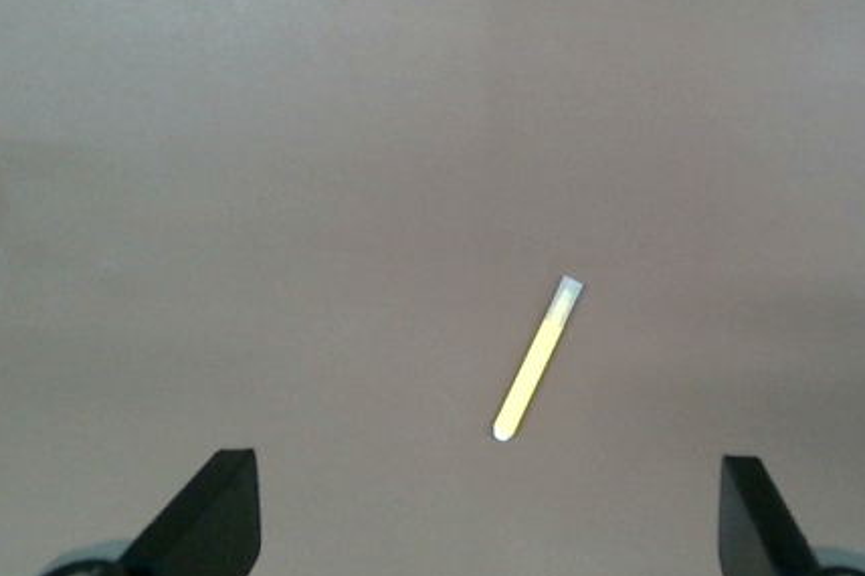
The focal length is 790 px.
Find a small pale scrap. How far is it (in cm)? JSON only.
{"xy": [554, 320], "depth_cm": 57.7}
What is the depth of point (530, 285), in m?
0.576
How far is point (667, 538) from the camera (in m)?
0.597
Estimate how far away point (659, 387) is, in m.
0.585
